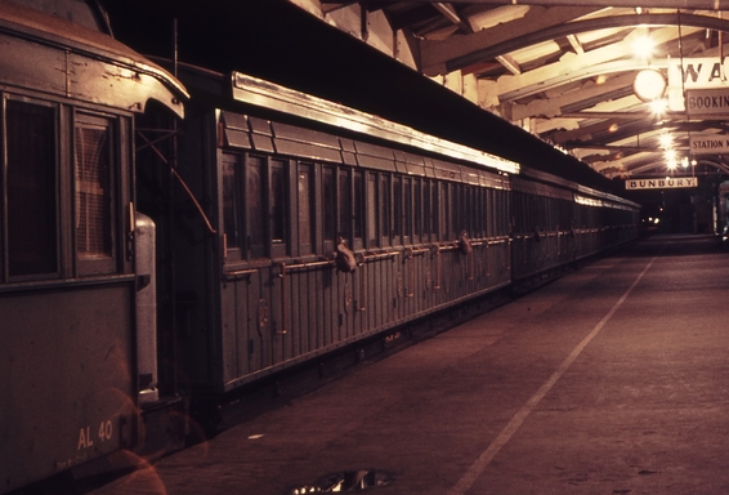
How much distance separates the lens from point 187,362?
10.0 metres

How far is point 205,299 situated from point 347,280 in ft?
13.8

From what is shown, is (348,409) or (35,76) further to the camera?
(348,409)

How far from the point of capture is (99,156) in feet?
24.7

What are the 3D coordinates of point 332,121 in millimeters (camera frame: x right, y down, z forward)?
(-321, -1280, 13110)

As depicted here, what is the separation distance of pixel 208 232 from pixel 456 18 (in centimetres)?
941

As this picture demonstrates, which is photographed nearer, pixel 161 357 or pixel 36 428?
pixel 36 428

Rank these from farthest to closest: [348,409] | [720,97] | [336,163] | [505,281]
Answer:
[505,281]
[720,97]
[336,163]
[348,409]

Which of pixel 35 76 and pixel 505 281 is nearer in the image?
pixel 35 76

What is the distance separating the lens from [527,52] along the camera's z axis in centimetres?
2469

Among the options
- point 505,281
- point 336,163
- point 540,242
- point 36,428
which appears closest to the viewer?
point 36,428

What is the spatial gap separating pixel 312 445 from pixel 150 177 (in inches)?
95.6

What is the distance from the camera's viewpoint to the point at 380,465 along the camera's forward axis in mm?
8431

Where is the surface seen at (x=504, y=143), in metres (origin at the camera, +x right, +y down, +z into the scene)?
(4.03, -2.99, 37.01)

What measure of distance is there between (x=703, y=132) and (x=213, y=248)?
132 ft

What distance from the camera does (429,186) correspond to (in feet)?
63.2

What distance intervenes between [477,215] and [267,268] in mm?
13091

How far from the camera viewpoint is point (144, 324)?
8.49 m

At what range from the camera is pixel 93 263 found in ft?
24.2

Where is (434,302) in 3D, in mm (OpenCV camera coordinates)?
(1059, 825, 19379)

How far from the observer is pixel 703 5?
13.1 meters

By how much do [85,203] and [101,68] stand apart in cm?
79

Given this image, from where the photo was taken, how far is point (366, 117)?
14858mm
